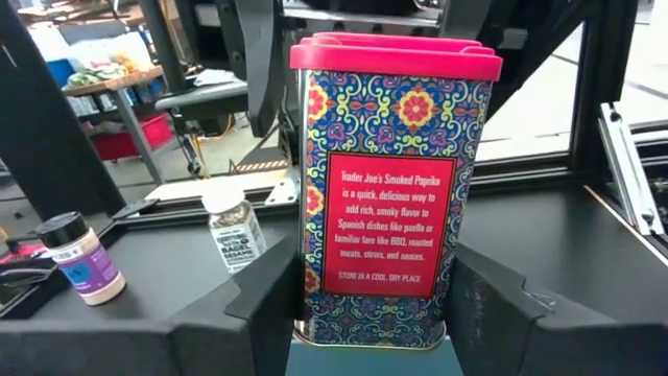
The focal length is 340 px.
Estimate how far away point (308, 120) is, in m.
0.075
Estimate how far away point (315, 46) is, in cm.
7.0
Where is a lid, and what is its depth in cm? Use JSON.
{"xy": [66, 228], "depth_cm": 37.6}
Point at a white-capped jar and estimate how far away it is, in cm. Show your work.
Location: (233, 220)
Endpoints: (213, 235), (256, 220)
Apparent size = sqrt((256 - 213)**2 + (235 - 220)**2) = 46 px
Real size ~ 5.0 cm
Distance from the camera = focal length * real size / apparent size = 340 * 5.0 / 46 = 37.0 cm
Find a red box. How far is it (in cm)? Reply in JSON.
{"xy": [115, 145], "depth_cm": 279.7}
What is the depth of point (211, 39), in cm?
18.1
